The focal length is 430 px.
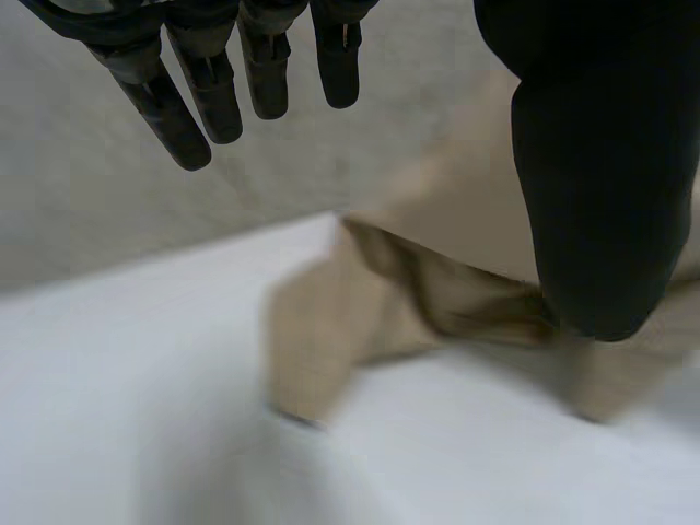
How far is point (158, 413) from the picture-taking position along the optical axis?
14.49 inches

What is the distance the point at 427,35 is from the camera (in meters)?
0.693

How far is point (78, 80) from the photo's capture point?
0.502 m

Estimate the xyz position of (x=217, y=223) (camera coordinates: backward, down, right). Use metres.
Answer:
(-0.652, -0.065, -0.203)

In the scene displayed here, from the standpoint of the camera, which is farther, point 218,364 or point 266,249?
point 266,249

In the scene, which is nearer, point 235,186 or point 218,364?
point 218,364

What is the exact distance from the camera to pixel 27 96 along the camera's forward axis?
1.611ft

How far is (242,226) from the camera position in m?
0.674

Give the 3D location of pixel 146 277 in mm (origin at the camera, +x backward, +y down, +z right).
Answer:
(-573, 15, -275)

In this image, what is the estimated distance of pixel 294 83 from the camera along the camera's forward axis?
0.628 meters

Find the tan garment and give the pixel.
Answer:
(394, 295)

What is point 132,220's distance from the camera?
59.2 cm

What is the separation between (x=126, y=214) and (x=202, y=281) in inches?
5.87

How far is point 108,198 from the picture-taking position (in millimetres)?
567

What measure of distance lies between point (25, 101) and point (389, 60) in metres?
0.495

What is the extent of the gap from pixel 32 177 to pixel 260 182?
0.946ft

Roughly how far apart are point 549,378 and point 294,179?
1.531ft
